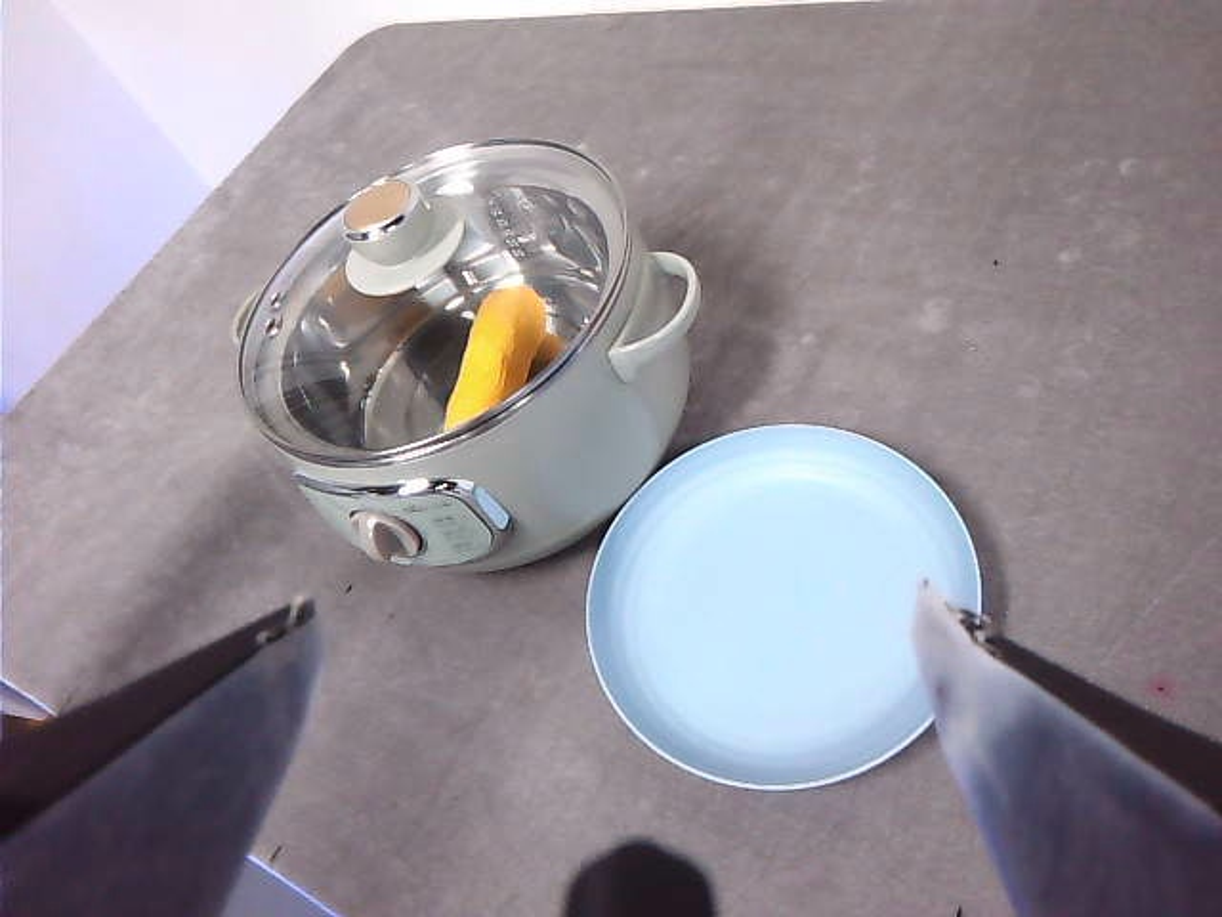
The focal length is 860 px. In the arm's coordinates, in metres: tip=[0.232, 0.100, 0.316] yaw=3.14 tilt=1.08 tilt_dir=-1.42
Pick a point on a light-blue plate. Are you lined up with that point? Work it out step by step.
Light-blue plate: at (757, 574)
Where the gripper would land if it went straight down: below the image
Gap right in the image: about -0.006 m
Gap up in the image: about 0.180 m
Image right, in the arm's axes = (cos(yaw), sin(yaw)) = (cos(3.14), sin(3.14)) = (-1.000, 0.002)
Image up, in the arm's axes = (-sin(yaw), cos(yaw)) = (-0.002, -1.000)
Move = gap right * image right + gap up * image up = -0.006 * (-1.000, 0.002) + 0.180 * (-0.002, -1.000) = (0.006, -0.180) m
Target = tip + move = (0.232, 0.100) + (0.006, -0.180) = (0.238, -0.080) m
Length of the move = sqrt(0.006^2 + (-0.180)^2) = 0.180 m
Lined up (within 0.02 m)? 0.180 >= 0.02, so no
